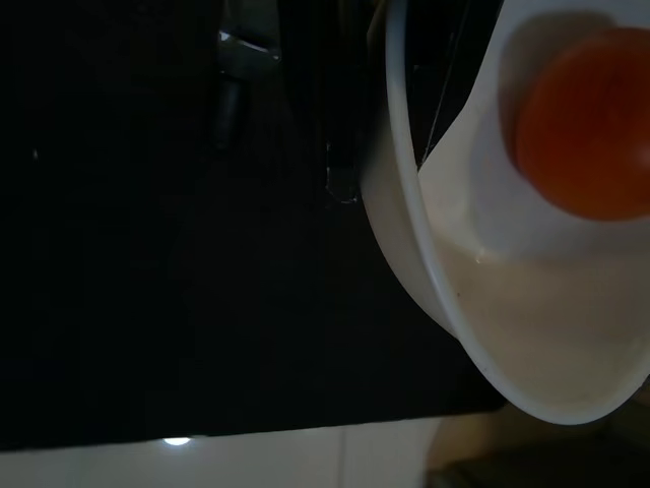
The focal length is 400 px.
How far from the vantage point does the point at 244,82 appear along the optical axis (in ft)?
1.88

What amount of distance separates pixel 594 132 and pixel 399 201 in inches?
2.95

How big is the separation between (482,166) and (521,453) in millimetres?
928

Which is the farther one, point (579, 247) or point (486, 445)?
point (486, 445)

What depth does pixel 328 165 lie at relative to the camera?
78 millimetres

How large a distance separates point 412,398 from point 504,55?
788 mm

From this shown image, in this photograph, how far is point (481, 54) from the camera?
6.8 cm

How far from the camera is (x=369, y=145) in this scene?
75 millimetres

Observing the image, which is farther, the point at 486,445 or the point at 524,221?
the point at 486,445

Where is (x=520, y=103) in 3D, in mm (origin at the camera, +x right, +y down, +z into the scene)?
(64, -49, 133)

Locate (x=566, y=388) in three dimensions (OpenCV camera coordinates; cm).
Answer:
(5.4, 3.1, 9.0)

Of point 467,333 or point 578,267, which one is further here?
point 578,267

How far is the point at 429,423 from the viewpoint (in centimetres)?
84.3

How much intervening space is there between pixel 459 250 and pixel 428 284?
7.0 cm

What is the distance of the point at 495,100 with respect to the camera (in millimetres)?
132

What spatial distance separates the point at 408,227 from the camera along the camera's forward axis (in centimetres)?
6.7

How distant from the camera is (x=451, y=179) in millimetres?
132

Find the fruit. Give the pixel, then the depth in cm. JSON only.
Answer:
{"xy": [583, 127], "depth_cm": 10.9}
